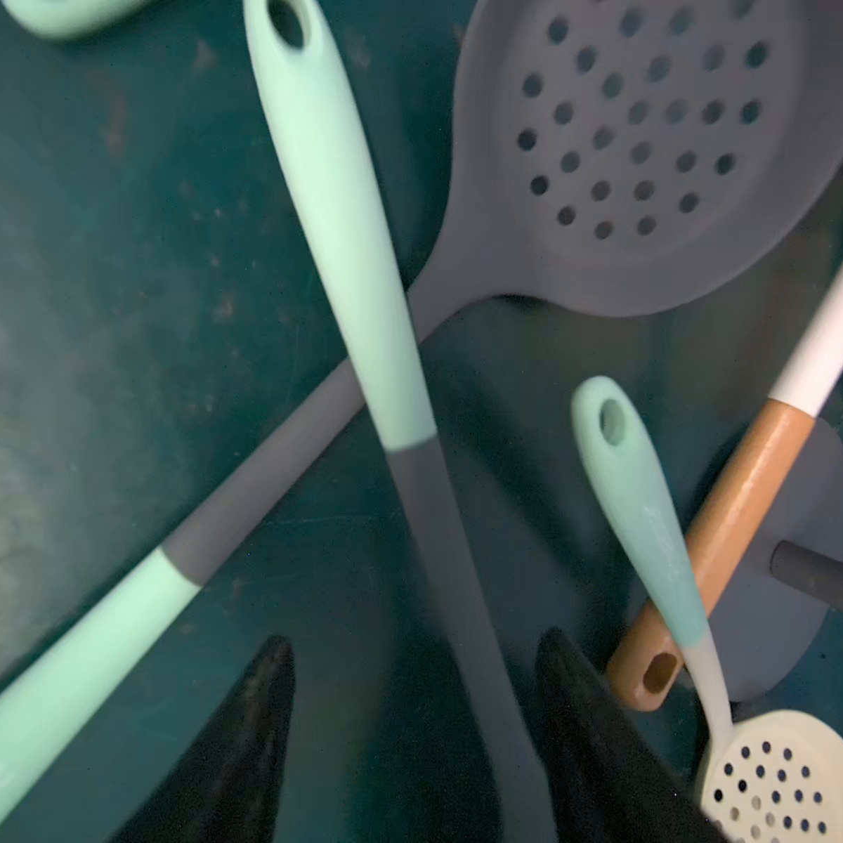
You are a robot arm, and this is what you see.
Is the gripper more to the left than the handle at (x=619, y=458) is? (yes/no)

Yes.

What vertical offset, in the gripper frame, lies between the handle at (x=619, y=458) and the gripper's approach axis?

Up: 0.4 inches.

what's the forward distance to the handle at (x=619, y=458) from the fingertips along the gripper's axis

2.2 inches.

